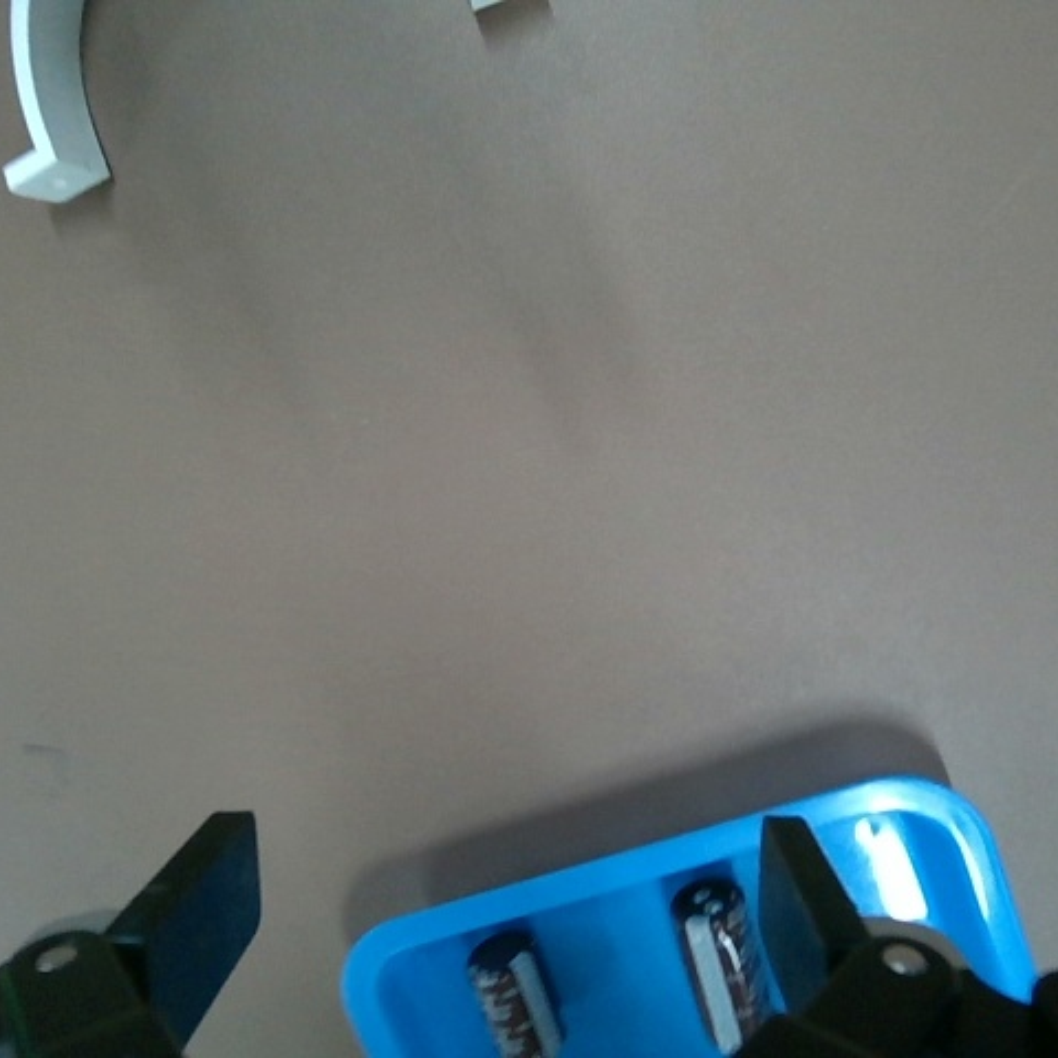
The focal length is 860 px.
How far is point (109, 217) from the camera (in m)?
0.32
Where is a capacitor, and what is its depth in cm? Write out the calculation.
Pixel: (514, 992)
Edge pixels: (482, 1009), (547, 988)
Span in the image = √((547 - 482)² + (1009 - 988)²) = 68 px
Physical span ≈ 2.7 cm
Distance = focal length · physical span / span in the image = 860 · 2.7 / 68 = 34.1 cm
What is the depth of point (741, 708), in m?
0.34
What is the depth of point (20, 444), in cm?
34.3
